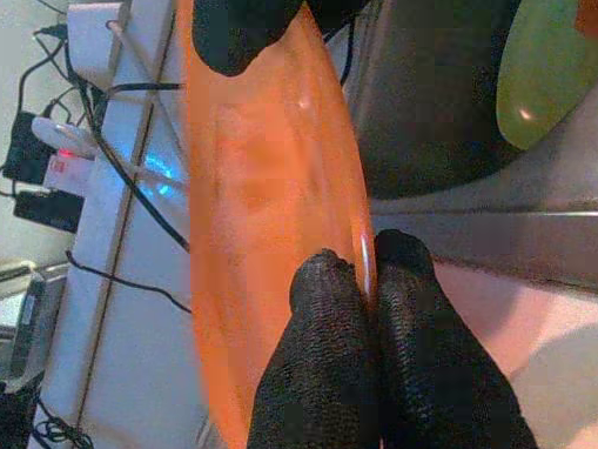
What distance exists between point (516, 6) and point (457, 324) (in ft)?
1.667

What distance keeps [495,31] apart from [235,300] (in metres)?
0.399

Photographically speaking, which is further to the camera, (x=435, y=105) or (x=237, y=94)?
(x=435, y=105)

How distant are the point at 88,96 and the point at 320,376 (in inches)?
20.59

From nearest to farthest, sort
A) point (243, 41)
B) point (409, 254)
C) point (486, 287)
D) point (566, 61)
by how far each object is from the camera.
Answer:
point (409, 254)
point (243, 41)
point (486, 287)
point (566, 61)

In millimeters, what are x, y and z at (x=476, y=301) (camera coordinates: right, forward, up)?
(64, 168, -28)

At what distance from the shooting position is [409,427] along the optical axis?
0.059 m

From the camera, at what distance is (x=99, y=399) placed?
0.505m

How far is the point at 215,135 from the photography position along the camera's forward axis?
23.1cm

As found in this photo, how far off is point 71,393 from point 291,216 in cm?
42.4

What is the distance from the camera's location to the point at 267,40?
11.6 cm

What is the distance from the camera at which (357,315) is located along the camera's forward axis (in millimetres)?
74

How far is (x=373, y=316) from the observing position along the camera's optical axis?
0.262 ft

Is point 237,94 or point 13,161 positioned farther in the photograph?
point 13,161

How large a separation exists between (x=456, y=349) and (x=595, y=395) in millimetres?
72

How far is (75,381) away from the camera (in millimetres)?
496

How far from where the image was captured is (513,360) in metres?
0.143

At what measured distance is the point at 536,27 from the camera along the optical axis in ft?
1.381

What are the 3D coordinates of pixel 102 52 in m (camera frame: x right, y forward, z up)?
(-0.188, 0.470, 0.165)

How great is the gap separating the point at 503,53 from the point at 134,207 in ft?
1.311

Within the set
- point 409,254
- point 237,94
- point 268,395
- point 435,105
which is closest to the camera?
point 268,395

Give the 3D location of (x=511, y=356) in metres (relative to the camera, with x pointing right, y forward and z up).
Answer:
(0.067, 0.144, -0.042)

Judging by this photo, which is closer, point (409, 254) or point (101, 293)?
point (409, 254)
